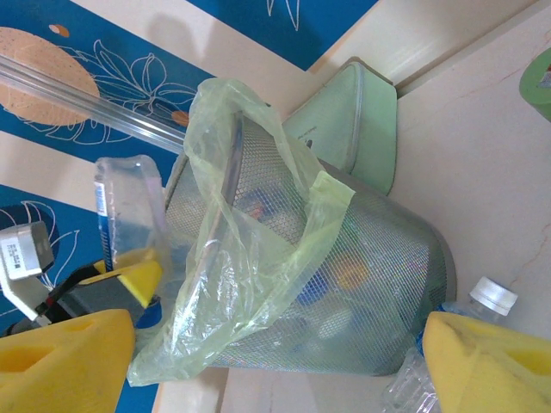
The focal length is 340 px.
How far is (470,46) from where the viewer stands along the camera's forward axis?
0.460m

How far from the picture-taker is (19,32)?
0.620 m

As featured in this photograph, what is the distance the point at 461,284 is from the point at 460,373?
0.321 m

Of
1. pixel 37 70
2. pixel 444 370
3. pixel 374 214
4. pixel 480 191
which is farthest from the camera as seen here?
pixel 37 70

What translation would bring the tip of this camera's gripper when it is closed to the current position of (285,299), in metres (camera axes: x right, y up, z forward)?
(0.007, -0.034, 0.150)

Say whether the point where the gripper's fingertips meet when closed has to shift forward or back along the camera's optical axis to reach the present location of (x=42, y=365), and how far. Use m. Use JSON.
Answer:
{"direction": "back", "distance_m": 0.031}

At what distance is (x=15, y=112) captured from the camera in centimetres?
70.9

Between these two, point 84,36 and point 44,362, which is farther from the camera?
point 84,36

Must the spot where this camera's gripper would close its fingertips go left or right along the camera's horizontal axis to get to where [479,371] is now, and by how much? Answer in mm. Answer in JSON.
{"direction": "right", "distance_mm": 42}

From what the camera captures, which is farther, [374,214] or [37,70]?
[37,70]

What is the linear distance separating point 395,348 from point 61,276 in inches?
25.78

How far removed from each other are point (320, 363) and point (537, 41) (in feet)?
1.371

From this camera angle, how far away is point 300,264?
0.246 meters

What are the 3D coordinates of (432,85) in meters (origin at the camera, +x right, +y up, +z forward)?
(0.231, 0.176, 0.488)

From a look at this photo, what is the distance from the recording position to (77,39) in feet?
2.007

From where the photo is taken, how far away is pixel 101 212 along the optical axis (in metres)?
0.283

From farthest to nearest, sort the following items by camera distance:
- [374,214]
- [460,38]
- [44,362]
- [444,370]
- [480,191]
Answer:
[460,38]
[480,191]
[374,214]
[444,370]
[44,362]

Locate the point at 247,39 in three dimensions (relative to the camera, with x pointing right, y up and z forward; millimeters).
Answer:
(-43, 273, 548)

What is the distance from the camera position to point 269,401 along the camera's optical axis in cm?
57.8

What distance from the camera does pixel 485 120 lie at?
1.295 feet

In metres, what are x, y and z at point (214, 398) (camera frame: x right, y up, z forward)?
(-0.135, -0.439, 0.766)

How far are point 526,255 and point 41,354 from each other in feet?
1.215

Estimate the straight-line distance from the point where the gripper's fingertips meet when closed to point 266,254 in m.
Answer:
0.142

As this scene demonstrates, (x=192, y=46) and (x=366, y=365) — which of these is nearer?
(x=366, y=365)

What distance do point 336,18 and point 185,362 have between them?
1.576 feet

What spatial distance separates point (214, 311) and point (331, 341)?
0.461 feet

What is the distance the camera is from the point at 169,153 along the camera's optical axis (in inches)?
33.68
